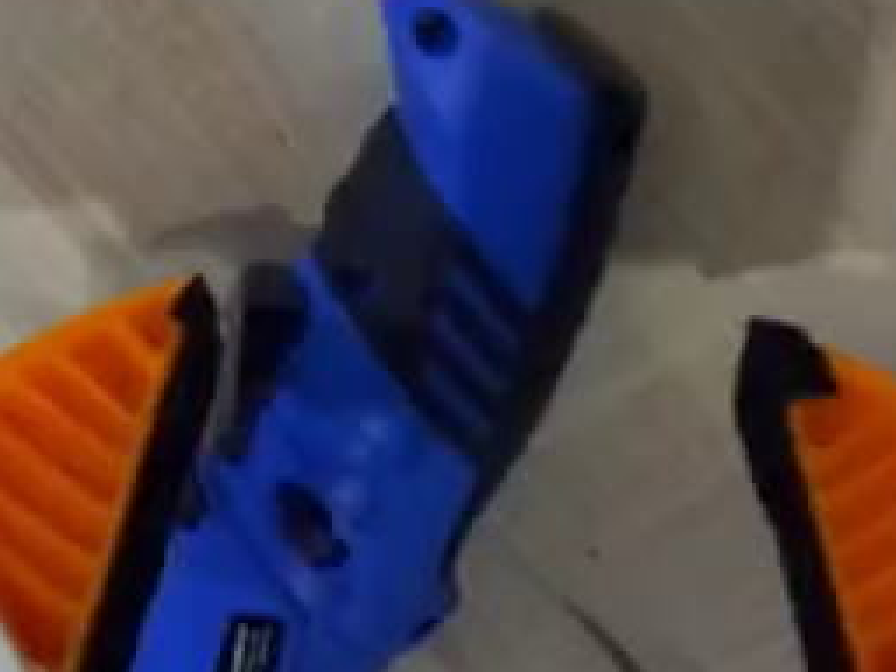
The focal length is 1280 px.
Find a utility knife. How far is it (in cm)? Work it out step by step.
Location: (372, 404)
Endpoints: (242, 334), (508, 460)
Span in the image = sqrt((508 - 242)**2 + (460 - 334)**2) = 294 px
Physical span ~ 4.9 cm
Depth = focal length * physical span / span in the image = 1280 * 4.9 / 294 = 21.3 cm
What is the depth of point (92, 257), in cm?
23.3
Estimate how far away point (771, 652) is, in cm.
27.1
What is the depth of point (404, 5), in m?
0.18
